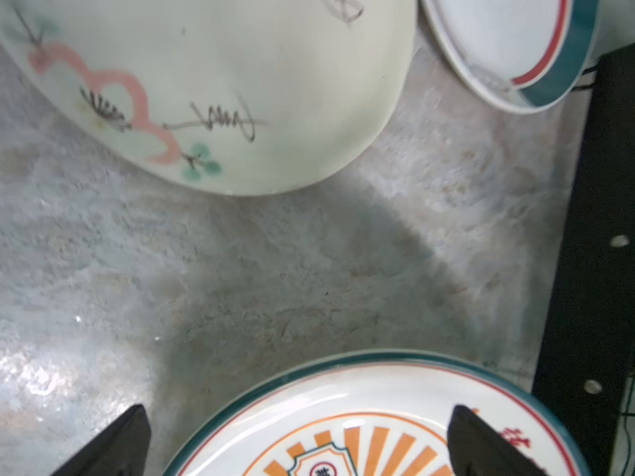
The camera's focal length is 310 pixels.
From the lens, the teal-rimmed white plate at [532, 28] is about 0.256 m away.
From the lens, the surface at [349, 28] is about 0.181 m away.
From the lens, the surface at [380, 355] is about 0.119 m away.
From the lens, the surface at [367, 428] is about 0.138 m away.
